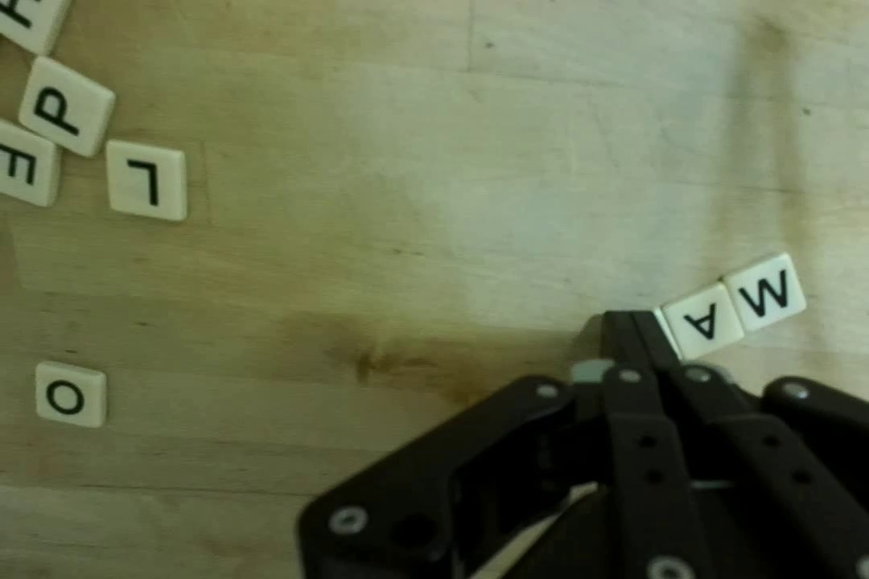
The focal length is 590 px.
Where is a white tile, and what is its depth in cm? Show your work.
Location: (66, 103)
Edges: (50, 139), (82, 75)
Size in the image = sqrt((82 - 50)^2 + (139 - 75)^2) = 72 px
Physical size ≈ 1.9 cm
Distance = focal length * physical size / size in the image = 590 * 1.9 / 72 = 15.6 cm
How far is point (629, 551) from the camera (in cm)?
7.1
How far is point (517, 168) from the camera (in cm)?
16.0
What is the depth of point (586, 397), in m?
0.128
